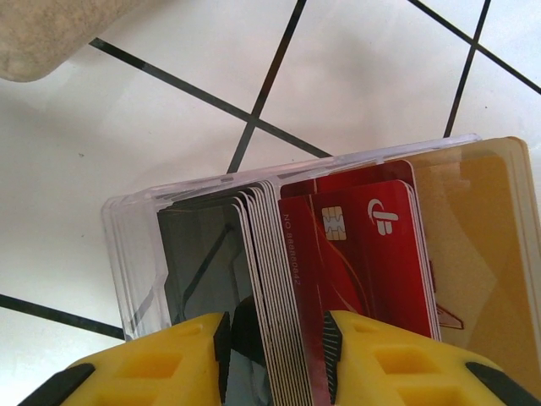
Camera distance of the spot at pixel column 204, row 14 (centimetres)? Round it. Approximately 14 cm
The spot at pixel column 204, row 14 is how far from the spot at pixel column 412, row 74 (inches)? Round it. Approximately 4 in
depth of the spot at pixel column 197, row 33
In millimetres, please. Approximately 140 mm
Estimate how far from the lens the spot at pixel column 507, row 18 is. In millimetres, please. Approximately 196 mm
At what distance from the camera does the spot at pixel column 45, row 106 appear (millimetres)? Approximately 122 mm
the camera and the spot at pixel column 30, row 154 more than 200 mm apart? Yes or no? No
